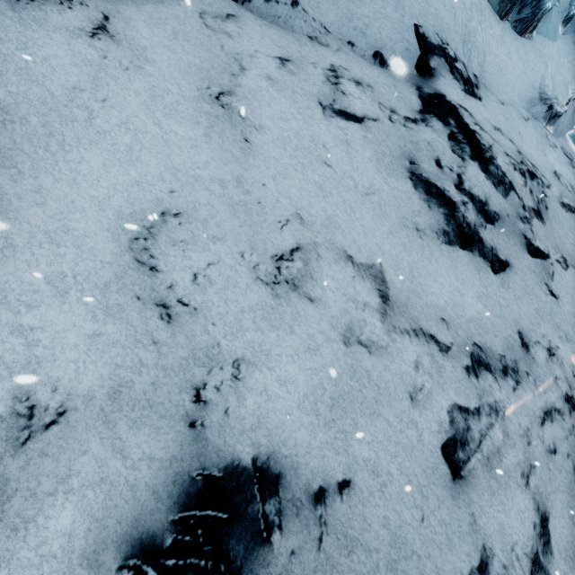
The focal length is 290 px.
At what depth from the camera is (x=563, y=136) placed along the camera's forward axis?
1259cm

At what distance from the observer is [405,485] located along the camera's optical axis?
3076 mm

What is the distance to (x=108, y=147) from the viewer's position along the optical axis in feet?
11.2

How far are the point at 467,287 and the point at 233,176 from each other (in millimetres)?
4466

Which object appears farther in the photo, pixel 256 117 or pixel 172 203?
pixel 256 117

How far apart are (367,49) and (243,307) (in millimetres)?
7328

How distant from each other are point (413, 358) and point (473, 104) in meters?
7.91

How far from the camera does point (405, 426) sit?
3385 mm

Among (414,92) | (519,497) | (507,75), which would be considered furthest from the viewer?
(507,75)

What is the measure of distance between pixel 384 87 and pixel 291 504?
8006mm

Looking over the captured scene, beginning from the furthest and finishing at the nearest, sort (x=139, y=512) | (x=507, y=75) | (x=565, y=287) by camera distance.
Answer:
(x=507, y=75) → (x=565, y=287) → (x=139, y=512)

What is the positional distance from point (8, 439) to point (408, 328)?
4290mm

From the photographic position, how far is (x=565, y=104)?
1175cm

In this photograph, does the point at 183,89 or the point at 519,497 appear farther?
the point at 183,89

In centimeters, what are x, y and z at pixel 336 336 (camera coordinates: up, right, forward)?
(-60, 60, 352)

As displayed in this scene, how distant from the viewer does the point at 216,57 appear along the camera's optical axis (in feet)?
15.8

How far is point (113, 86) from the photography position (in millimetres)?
3752

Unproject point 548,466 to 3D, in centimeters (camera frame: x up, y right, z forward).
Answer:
(-257, 374, 412)

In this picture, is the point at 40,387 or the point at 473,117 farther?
the point at 473,117

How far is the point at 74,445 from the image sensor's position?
7.67ft

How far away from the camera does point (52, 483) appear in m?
2.21

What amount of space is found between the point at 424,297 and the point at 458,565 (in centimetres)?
316

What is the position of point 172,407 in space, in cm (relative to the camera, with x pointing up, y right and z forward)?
(-111, -107, 266)
